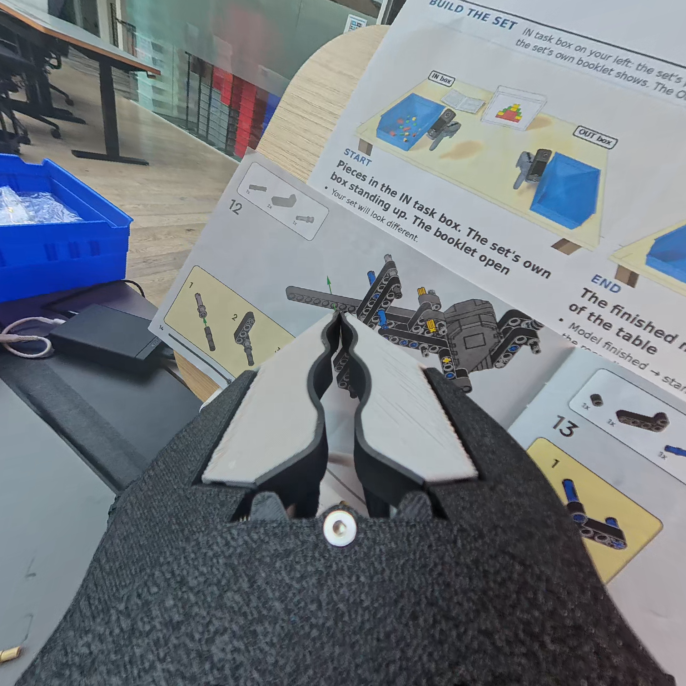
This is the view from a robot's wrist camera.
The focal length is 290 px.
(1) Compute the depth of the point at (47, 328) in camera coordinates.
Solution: 345 millimetres
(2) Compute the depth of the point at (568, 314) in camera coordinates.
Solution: 123 millimetres
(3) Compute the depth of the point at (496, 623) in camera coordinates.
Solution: 41 millimetres
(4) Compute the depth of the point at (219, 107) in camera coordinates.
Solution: 4115 millimetres
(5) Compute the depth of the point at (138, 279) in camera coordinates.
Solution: 1513 millimetres
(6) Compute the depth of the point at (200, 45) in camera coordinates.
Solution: 3765 millimetres
